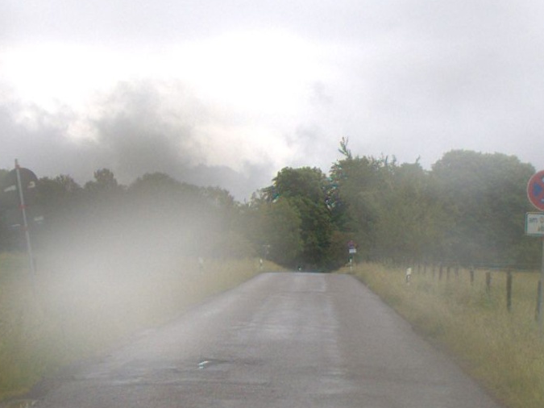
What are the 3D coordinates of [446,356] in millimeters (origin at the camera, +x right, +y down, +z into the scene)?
(2602, 2170, 19235)

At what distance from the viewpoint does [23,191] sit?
21422mm

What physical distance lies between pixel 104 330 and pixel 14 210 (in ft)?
8.30

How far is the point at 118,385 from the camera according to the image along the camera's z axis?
574 inches

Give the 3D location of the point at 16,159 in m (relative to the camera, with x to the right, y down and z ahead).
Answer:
(-4.08, -0.68, 21.29)

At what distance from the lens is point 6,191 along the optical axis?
21.5m

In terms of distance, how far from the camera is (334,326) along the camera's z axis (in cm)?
2418

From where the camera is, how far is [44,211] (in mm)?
21415

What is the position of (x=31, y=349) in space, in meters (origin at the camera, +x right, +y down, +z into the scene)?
(-2.74, 1.59, 15.02)

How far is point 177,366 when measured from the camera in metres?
16.3

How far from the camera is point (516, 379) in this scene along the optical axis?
15627 mm

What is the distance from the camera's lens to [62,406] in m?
12.8

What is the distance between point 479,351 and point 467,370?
2.29 m

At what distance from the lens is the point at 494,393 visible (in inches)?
598
